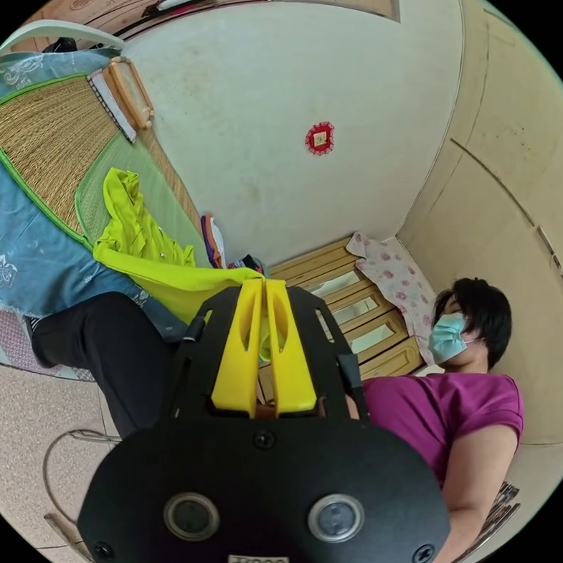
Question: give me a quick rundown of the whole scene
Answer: Fisheye view of a small room with a bed on the left covered by a woven mat and blue fabric, and a slatted wooden bench by the wall. A person in a magenta top and face mask sits on the right, and a bright yellow-green garment lies at the edge of the bed. A black gripper with yellow fingers fills the foreground.

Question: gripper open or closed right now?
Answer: Closed, or very nearly

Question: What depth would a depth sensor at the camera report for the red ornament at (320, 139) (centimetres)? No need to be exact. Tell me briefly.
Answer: Estimated at 166cm.

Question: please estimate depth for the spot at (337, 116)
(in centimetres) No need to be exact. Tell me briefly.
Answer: That's 148cm.

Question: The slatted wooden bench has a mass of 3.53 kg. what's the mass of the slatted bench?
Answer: 3.53 kg

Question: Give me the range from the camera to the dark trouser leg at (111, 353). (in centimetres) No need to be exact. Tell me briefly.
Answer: That's 36cm.

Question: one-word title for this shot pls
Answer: Bedroom

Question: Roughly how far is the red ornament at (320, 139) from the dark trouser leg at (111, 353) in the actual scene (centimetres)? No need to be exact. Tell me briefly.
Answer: Looks like 217cm.

